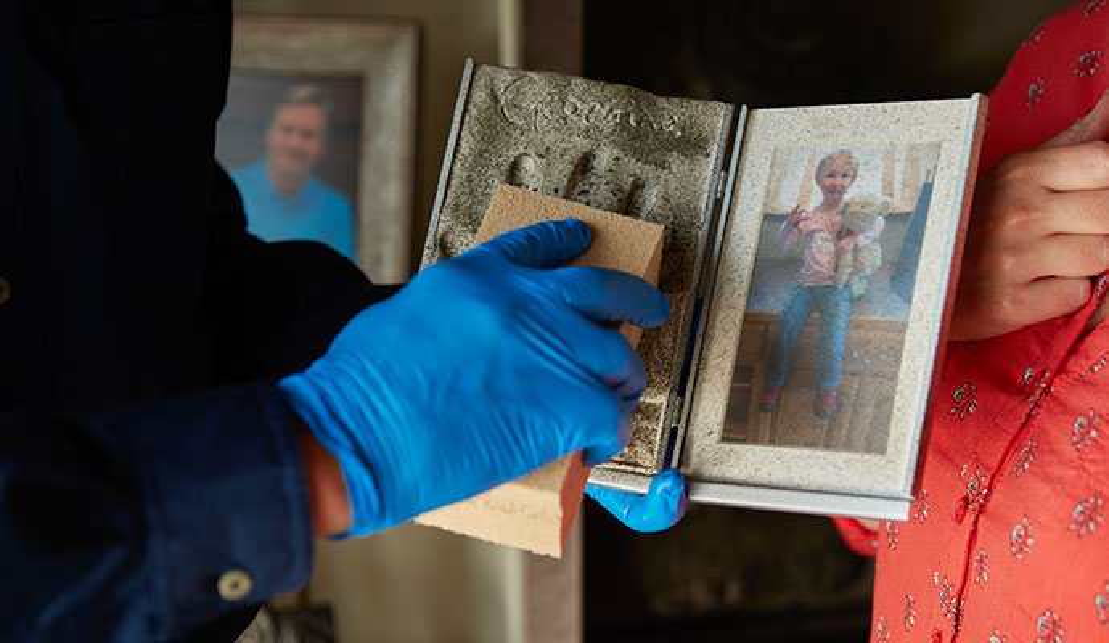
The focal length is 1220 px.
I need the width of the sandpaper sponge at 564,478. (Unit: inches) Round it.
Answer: About 3 inches, judging by the image.
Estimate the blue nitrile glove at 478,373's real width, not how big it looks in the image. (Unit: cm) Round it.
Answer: 9 centimeters, roughly.
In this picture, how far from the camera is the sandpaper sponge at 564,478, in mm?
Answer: About 523 millimeters from the camera.
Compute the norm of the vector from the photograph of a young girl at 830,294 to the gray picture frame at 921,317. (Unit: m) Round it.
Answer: I get 0.04 meters.
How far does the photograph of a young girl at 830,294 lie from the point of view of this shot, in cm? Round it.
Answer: Roughly 56 centimeters.
